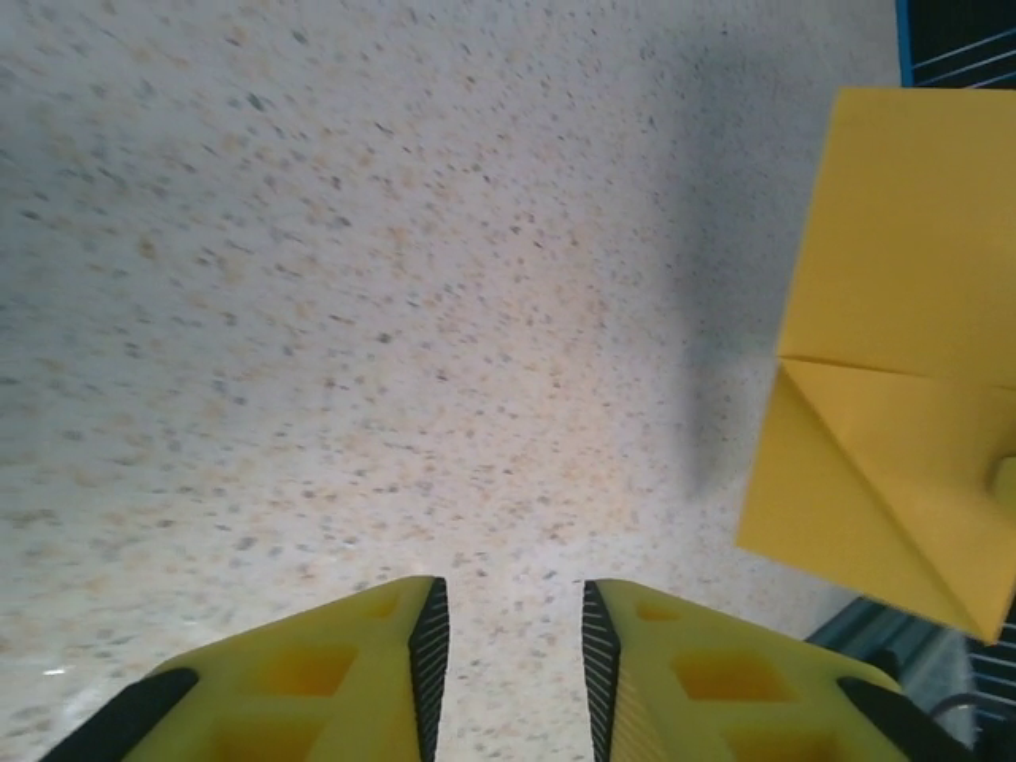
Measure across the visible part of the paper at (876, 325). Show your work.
Real size: about 19.1 cm
Edge pixels: (876, 89), (876, 597)
Size in the image = 597 - 89 = 508 px
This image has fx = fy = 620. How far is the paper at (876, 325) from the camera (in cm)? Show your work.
Depth = focal length * real size / size in the image = 620 * 19.1 / 508 = 23.3 cm
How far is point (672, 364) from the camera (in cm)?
29.4
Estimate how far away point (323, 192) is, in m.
0.181
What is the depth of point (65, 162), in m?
0.140
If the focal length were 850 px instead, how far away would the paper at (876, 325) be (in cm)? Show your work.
Depth = focal length * real size / size in the image = 850 * 19.1 / 508 = 32.0 cm
